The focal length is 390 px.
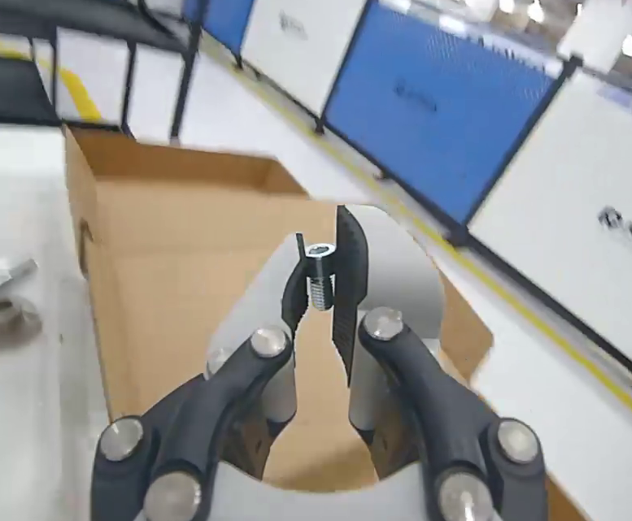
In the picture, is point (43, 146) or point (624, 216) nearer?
point (43, 146)

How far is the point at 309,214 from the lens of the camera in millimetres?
428

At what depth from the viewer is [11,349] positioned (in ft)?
1.08

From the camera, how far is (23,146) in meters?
0.53

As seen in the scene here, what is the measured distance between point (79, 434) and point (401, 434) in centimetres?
30.6

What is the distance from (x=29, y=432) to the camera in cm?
29.2

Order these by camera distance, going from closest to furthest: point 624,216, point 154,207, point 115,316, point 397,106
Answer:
point 115,316 < point 154,207 < point 624,216 < point 397,106

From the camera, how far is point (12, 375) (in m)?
0.32

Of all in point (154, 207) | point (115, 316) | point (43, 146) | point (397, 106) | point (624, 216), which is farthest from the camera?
point (397, 106)

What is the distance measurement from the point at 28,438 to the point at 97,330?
0.12 metres

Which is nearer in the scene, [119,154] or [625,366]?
[119,154]

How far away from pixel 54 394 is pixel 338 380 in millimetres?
217

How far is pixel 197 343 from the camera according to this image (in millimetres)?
289

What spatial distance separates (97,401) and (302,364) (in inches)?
6.42

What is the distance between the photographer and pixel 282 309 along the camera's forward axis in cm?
10.0

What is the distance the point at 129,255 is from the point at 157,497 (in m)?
0.28

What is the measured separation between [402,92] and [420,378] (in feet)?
8.06

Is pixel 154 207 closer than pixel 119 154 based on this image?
Yes

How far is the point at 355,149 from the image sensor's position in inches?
100.36

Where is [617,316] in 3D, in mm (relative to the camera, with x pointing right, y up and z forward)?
(1285, -254, 1596)

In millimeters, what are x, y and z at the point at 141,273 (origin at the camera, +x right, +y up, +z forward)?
(-132, -11, 307)

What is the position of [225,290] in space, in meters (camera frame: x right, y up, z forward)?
(-0.074, -0.026, 0.330)

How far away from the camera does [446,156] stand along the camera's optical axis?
2097mm
